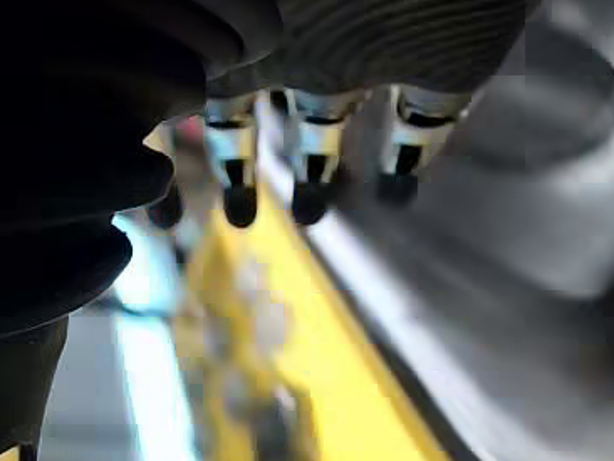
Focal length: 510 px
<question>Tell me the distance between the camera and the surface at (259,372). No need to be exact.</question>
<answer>81 cm.</answer>
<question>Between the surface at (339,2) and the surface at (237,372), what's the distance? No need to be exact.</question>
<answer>83 cm.</answer>
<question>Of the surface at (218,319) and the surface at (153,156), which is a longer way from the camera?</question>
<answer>The surface at (218,319).</answer>
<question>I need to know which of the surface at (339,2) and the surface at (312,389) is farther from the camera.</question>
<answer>The surface at (312,389).</answer>
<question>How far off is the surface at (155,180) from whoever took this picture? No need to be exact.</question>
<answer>7 cm.</answer>
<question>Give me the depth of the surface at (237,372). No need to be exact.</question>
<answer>85 cm.</answer>
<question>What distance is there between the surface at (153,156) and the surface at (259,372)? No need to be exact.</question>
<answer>78 cm.</answer>
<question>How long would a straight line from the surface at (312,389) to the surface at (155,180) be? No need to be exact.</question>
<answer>67 cm.</answer>
